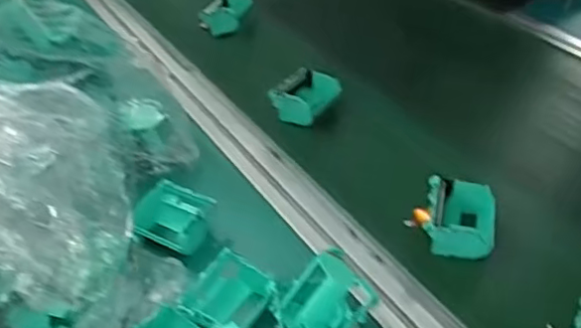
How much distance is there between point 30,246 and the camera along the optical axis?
45.6cm

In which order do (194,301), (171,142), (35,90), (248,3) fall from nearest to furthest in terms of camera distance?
1. (35,90)
2. (194,301)
3. (171,142)
4. (248,3)

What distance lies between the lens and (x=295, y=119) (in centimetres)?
75.4

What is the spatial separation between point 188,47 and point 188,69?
0.893ft

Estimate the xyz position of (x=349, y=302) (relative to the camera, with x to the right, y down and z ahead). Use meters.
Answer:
(0.046, 0.108, 0.488)

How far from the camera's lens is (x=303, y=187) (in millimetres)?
682

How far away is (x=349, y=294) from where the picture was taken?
49.2 centimetres

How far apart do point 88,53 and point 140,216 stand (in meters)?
0.194

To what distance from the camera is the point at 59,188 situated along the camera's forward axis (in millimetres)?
463

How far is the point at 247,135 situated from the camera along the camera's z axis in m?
0.757

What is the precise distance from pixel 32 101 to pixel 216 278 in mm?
214

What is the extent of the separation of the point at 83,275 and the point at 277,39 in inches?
24.68

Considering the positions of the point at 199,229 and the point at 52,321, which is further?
the point at 199,229

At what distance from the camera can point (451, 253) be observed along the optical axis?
575mm

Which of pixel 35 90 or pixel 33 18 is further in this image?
pixel 33 18

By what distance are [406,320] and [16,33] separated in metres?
0.463

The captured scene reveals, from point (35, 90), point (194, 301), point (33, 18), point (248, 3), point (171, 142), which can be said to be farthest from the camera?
point (248, 3)

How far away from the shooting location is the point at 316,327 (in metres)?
0.486

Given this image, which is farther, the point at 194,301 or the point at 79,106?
the point at 194,301

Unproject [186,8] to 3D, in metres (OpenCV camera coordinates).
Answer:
(-0.194, -0.290, 1.162)

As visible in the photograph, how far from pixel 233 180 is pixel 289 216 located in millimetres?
88

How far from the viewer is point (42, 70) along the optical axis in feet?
2.097

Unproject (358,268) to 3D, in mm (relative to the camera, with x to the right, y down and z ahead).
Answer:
(63, 97, 578)
